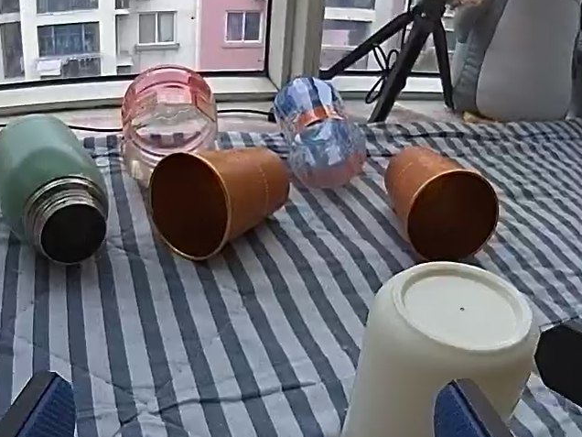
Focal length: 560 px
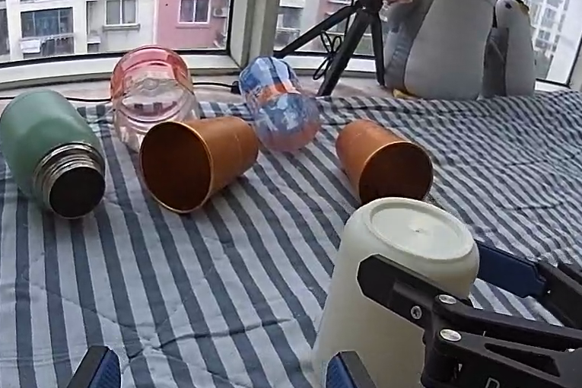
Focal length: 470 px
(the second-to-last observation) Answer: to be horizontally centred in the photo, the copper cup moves right.
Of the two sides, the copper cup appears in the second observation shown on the left.
